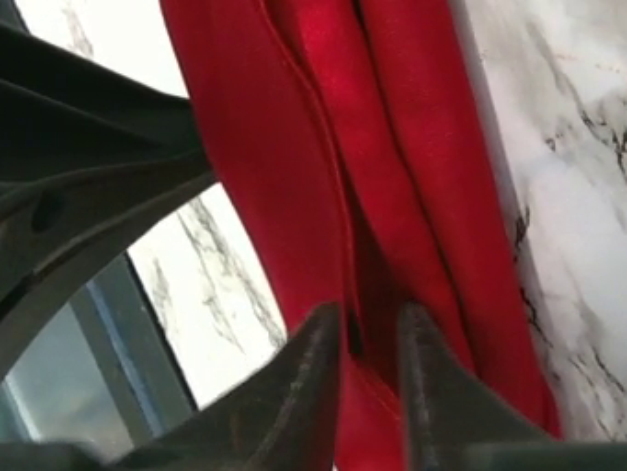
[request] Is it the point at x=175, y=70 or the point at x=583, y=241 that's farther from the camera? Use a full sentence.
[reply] Of the point at x=175, y=70 and the point at x=583, y=241, the more distant from the viewpoint is the point at x=175, y=70.
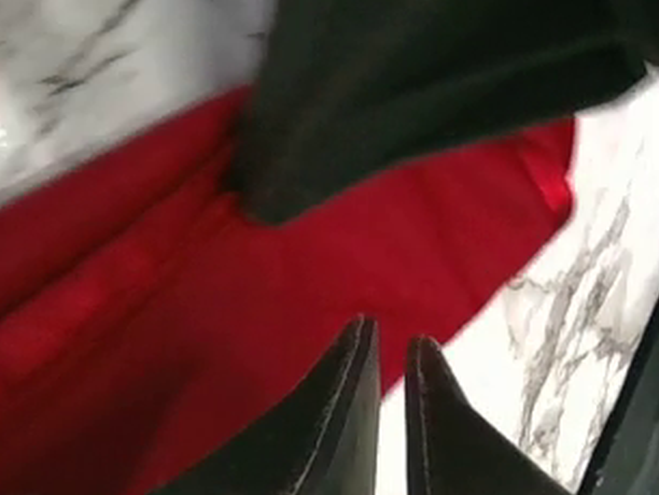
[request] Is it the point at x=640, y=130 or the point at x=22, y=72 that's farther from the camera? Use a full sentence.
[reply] Of the point at x=640, y=130 and the point at x=22, y=72, the more distant from the viewpoint is the point at x=640, y=130.
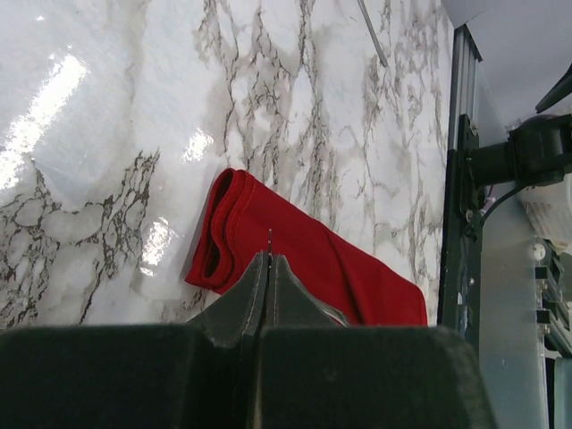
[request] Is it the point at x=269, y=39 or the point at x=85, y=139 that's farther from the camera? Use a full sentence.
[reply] Of the point at x=269, y=39 and the point at x=85, y=139, the more distant from the viewpoint is the point at x=269, y=39.
